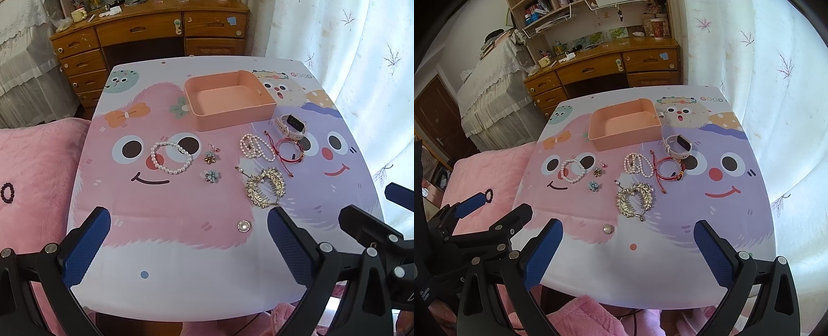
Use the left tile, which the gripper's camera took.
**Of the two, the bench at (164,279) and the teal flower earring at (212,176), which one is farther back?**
The teal flower earring

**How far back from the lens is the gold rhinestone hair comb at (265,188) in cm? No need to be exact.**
Around 32 centimeters

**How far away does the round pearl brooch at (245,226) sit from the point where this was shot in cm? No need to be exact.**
Around 29 centimeters

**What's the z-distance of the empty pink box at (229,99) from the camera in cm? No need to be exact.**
Around 42 centimeters

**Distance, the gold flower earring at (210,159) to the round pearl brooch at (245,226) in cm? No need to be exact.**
Around 14 centimeters

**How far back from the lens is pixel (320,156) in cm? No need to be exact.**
Around 36 centimeters

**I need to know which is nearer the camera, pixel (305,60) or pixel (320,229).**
Pixel (320,229)

